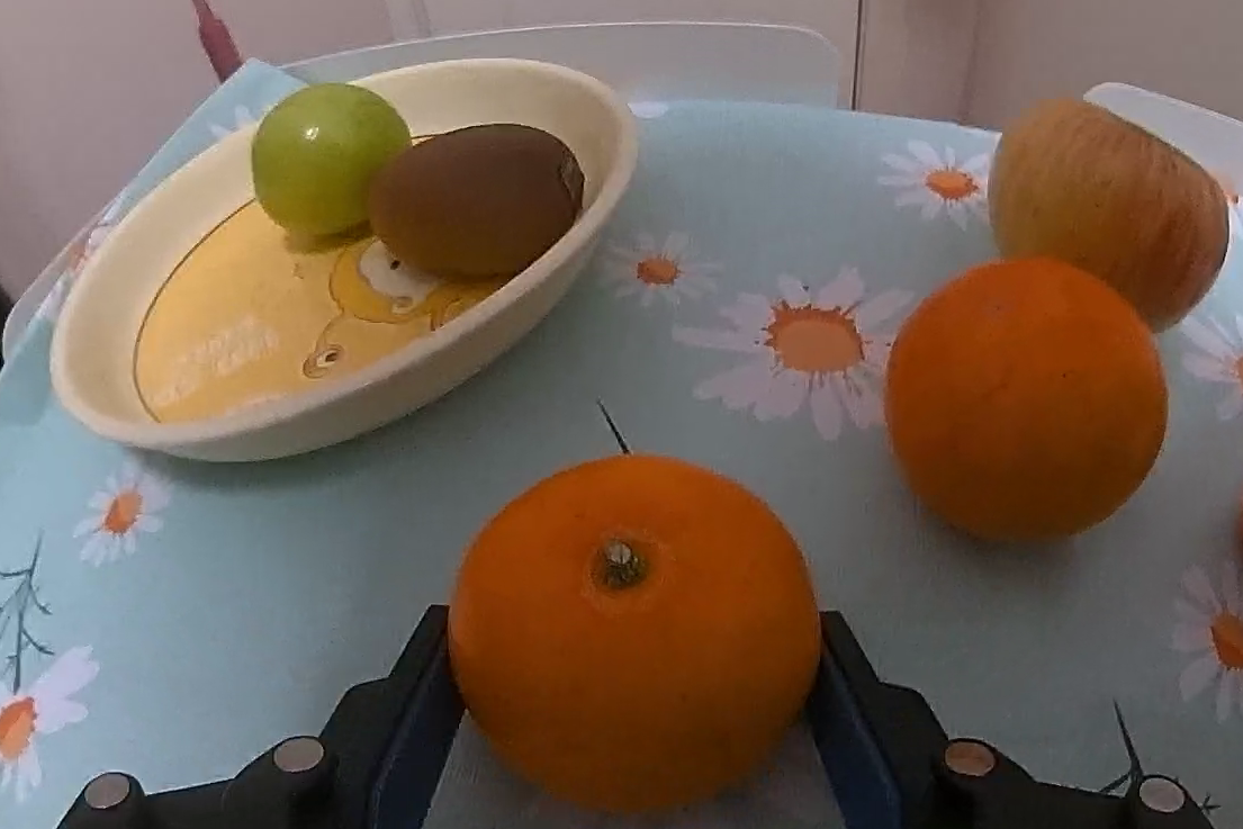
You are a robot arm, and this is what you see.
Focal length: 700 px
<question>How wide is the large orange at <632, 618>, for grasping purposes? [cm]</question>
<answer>5.4</answer>
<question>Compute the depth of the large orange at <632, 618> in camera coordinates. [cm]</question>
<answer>8.7</answer>
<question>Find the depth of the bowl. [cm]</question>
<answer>19.1</answer>
